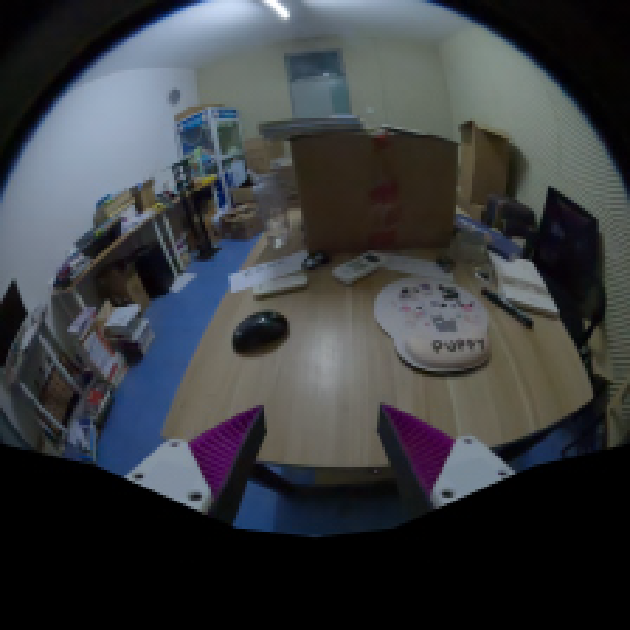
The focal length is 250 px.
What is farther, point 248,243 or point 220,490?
point 248,243

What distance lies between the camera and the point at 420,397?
30.1 cm

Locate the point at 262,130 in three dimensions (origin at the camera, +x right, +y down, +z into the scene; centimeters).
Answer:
(-12.7, -44.5, 46.3)

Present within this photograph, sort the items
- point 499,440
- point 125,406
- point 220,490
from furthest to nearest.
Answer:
1. point 125,406
2. point 499,440
3. point 220,490

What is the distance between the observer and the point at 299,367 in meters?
0.372

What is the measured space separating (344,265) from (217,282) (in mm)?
1774

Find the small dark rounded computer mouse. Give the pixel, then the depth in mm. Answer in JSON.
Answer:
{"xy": [260, 330], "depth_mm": 413}

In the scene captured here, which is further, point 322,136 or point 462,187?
point 462,187

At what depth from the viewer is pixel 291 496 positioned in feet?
2.594

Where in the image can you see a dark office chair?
(572,260)

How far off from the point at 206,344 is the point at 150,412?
1.114 meters

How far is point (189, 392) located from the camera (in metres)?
0.352

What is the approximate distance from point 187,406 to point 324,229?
493 millimetres

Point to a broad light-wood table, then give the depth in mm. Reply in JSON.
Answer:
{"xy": [296, 381], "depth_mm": 353}

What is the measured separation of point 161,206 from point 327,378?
246.1cm

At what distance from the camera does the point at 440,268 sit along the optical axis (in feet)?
1.746

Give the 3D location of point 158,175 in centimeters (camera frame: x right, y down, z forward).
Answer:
(-199.0, -176.1, 225.6)

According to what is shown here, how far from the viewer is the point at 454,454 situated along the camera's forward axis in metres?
0.082

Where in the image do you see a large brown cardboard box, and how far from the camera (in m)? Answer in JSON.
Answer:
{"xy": [372, 187], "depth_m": 0.507}

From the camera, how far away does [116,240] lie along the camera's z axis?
1458mm

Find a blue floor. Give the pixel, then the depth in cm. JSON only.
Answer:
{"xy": [164, 352], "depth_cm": 144.9}

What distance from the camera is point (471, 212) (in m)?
1.778

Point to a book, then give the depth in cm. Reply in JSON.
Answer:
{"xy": [518, 285], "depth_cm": 42.8}
